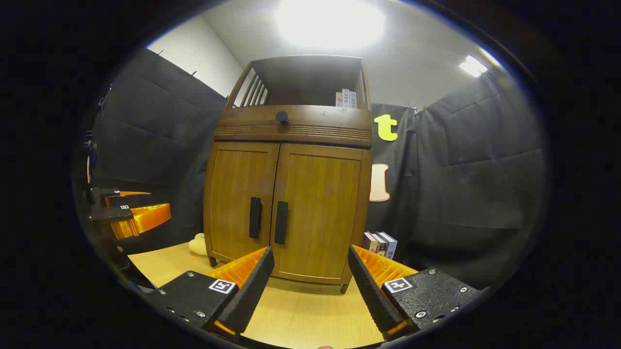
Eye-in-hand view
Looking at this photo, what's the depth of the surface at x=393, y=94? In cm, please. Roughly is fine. 118 centimeters
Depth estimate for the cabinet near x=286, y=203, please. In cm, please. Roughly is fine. 43 centimeters
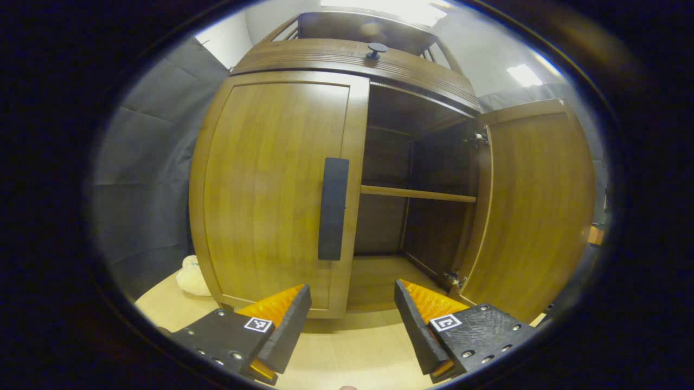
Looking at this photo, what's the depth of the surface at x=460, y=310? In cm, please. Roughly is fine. 7 centimeters
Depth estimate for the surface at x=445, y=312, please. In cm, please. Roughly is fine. 7 centimeters
